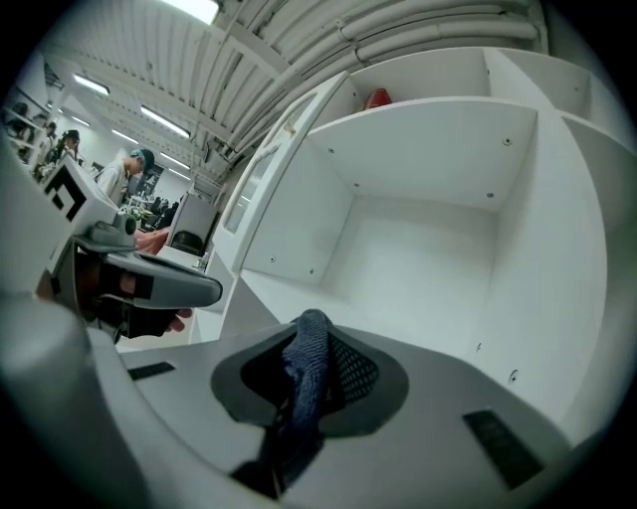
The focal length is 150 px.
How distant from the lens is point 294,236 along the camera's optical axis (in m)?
0.332

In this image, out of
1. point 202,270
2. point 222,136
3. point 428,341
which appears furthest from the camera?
point 222,136

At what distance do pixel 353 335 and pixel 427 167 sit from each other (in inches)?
12.14

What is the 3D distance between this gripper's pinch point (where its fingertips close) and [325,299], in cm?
22.3

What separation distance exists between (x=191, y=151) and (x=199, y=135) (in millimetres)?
765

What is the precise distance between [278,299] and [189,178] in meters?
6.041

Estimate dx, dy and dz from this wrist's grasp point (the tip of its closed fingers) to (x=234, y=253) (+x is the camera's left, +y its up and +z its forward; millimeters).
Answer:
(148, 51, 158)

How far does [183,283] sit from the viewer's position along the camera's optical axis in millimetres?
102

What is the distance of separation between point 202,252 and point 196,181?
1.562m

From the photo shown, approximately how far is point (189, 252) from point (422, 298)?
261.8cm

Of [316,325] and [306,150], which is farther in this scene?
[306,150]

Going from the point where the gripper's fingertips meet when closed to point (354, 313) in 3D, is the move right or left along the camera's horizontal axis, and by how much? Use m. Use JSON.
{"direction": "right", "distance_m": 0.090}

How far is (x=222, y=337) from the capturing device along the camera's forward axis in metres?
0.263

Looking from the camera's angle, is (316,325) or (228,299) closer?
(316,325)

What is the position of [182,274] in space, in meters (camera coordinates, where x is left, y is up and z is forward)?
(0.119, -0.020, 0.107)

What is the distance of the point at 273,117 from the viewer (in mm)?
1248

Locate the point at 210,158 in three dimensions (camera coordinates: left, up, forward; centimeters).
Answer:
(257.3, 227.7, 285.6)

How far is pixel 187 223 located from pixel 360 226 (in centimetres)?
240.9

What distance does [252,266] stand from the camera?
279 mm

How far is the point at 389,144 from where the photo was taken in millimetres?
216

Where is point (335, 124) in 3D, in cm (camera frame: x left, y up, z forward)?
(-3.5, 22.9, 22.1)

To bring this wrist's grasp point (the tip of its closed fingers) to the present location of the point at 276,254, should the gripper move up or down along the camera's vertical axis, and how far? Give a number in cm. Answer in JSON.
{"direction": "up", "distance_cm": 4.9}

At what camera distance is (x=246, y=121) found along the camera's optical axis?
1363 millimetres

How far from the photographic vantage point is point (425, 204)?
0.310 meters

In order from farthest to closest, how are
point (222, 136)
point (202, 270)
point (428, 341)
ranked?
1. point (222, 136)
2. point (202, 270)
3. point (428, 341)

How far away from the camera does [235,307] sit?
0.897 feet
